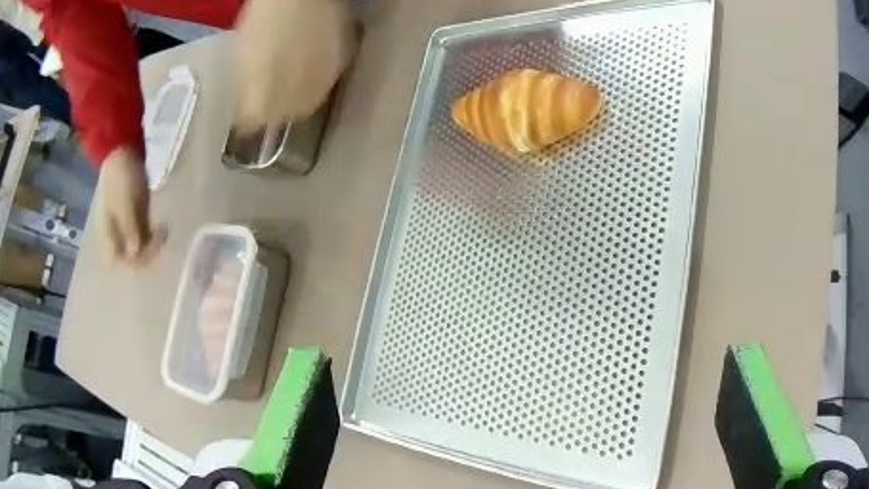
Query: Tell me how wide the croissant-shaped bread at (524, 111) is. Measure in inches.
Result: 2.7 in
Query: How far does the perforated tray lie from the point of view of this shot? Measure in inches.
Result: 21.2 in
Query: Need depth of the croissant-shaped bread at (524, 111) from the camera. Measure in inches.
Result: 22.2 in
